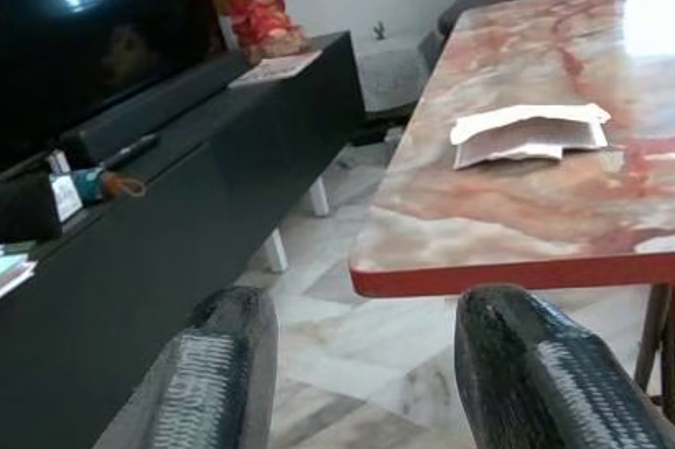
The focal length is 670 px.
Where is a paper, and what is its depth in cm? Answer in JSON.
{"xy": [516, 130], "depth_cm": 47.1}
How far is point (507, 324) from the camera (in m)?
0.082
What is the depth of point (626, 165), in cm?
42.6
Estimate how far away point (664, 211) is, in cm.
36.3
